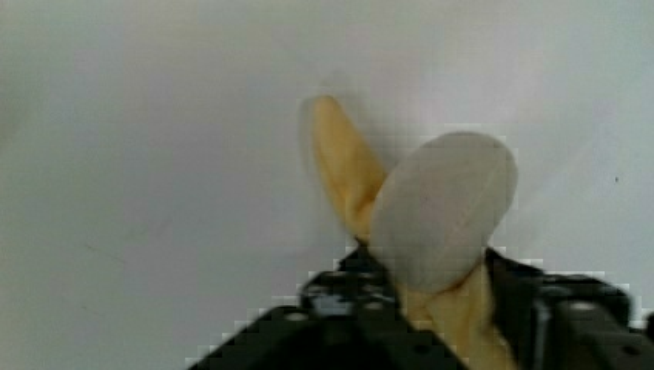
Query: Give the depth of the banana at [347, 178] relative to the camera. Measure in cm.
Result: 17.7 centimetres.
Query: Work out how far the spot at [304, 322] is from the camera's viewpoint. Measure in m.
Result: 0.108 metres.
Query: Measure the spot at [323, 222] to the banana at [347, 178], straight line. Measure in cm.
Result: 2.0 centimetres.
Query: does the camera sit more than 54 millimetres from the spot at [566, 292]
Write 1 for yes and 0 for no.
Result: 1
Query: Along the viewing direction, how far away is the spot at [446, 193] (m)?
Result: 0.155 metres.
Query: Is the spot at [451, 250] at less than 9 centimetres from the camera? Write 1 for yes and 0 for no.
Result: 0
